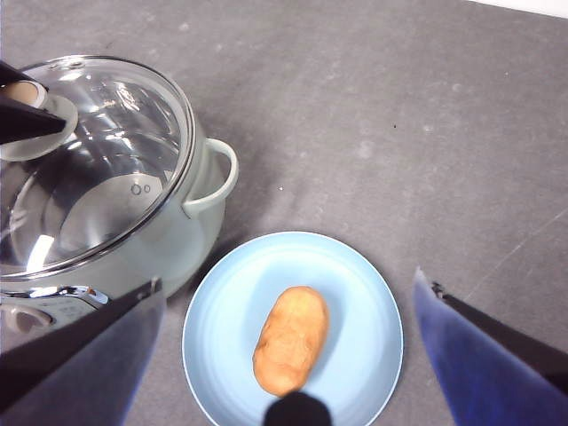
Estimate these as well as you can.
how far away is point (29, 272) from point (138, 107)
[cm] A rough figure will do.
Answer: Approx. 19 cm.
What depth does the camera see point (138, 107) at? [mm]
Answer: Approx. 409 mm.
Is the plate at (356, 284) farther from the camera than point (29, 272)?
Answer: Yes.
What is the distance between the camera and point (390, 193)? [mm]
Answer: Approx. 461 mm.
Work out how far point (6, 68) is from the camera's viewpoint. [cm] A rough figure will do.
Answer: Approx. 30 cm.
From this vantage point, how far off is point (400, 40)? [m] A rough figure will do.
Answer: Approx. 0.59 m.
